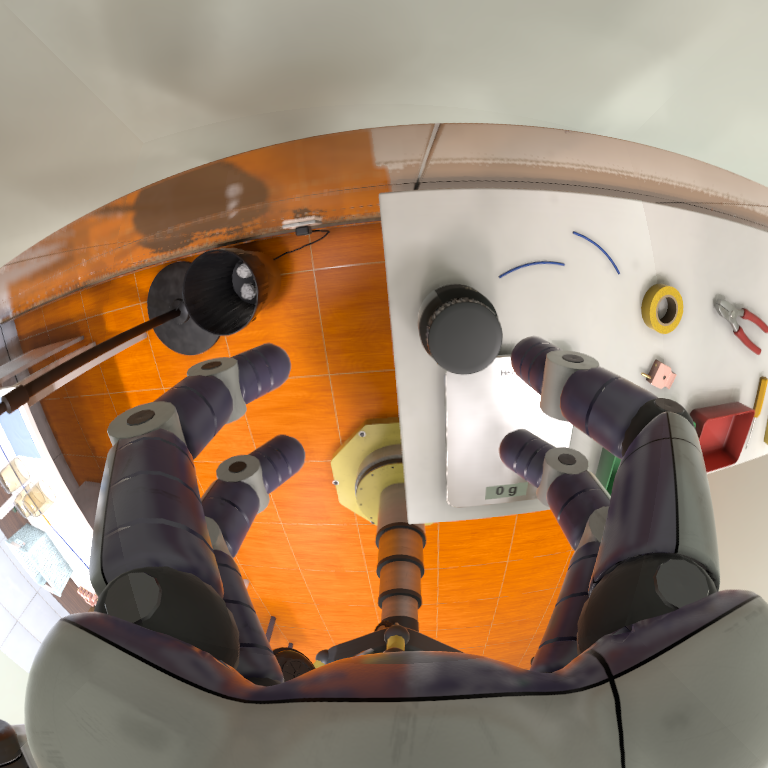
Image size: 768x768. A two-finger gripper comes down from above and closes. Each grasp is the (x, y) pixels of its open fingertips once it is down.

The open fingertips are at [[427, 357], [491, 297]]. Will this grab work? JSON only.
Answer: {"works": true}

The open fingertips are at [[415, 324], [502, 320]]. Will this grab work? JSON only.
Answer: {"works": true}

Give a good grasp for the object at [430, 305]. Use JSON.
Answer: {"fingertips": [[419, 350], [497, 302]]}

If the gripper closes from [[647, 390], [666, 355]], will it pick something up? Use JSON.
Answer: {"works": true}

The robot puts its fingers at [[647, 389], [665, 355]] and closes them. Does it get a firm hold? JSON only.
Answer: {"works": true}

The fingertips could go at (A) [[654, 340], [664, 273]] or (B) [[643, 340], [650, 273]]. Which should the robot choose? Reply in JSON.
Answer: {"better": "A", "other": "slips"}

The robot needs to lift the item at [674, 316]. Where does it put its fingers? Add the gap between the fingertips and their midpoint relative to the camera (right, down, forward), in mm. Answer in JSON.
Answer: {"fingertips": [[651, 337], [668, 277]], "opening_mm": 83, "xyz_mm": [354, -98, 354]}

